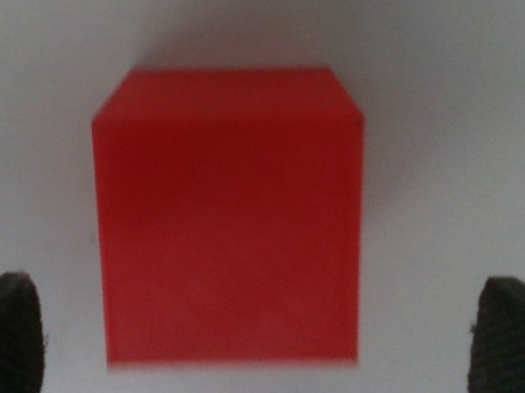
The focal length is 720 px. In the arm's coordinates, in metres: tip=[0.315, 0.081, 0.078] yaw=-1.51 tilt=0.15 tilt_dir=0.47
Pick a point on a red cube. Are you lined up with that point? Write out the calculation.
Red cube: pixel (230, 216)
Spot straight below the gripper: (260, 268)
Offset right in the image: about -0.006 m
Offset up in the image: about 0.010 m
Image right, in the arm's axes = (cos(yaw), sin(yaw)) = (cos(-1.51), sin(-1.51)) = (0.061, -0.998)
Image up, in the arm's axes = (-sin(yaw), cos(yaw)) = (0.998, 0.061)
Move = offset right * image right + offset up * image up = -0.006 * (0.061, -0.998) + 0.010 * (0.998, 0.061) = (0.010, 0.007) m
Target = tip + move = (0.315, 0.081) + (0.010, 0.007) = (0.325, 0.088) m
Length of the move = sqrt(0.010^2 + 0.007^2) = 0.012 m
Lined up (within 0.02 m)? 0.012 < 0.02, so yes
